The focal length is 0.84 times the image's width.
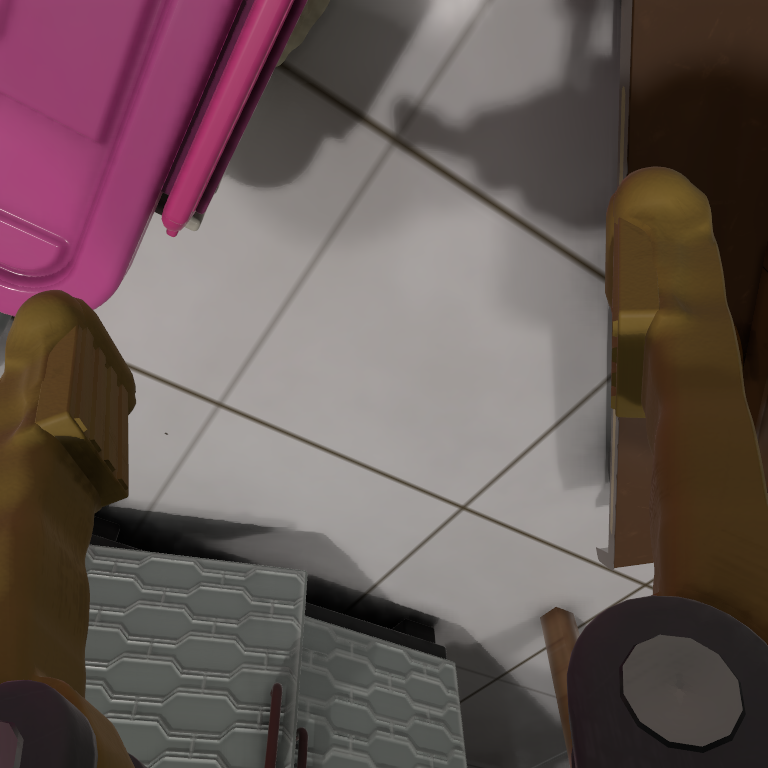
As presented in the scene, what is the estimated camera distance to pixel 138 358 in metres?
0.587

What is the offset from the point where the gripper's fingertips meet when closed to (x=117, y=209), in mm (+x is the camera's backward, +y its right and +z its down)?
(-92, -86, -41)

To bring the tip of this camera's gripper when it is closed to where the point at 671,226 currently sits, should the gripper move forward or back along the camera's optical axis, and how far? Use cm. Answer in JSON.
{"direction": "back", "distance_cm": 2.7}

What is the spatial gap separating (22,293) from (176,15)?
0.396ft

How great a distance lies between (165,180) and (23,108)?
0.154ft

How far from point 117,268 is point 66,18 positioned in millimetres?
83

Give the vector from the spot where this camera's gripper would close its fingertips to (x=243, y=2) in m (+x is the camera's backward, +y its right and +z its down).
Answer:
(-0.061, -0.035, -0.095)

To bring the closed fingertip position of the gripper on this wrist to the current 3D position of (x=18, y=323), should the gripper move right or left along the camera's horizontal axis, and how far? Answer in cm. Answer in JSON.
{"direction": "left", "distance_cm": 6.2}

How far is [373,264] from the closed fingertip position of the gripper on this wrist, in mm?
405

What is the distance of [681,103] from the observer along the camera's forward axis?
0.330m

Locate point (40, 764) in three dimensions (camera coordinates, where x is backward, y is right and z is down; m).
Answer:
(-0.060, -0.032, 0.035)

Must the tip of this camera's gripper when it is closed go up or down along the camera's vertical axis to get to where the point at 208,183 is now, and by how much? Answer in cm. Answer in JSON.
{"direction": "up", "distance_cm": 5.1}

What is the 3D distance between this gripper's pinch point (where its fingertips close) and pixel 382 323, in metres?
0.436

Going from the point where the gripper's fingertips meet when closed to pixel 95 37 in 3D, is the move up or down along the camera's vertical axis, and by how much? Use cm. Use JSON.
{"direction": "up", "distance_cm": 8.4}

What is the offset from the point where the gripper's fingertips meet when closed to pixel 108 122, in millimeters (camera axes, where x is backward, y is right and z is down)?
(-77, -82, -66)

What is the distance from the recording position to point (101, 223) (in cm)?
23.0

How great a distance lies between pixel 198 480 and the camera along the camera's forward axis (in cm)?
69.5

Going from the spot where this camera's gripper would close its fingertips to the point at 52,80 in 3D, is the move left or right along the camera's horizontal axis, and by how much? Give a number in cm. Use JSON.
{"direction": "left", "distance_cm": 9.5}

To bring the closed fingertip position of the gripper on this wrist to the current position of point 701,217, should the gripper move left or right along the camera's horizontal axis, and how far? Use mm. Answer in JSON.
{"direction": "right", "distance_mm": 59}

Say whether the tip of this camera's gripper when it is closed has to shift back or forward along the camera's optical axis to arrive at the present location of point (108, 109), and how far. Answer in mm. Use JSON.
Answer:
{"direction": "forward", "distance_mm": 74}
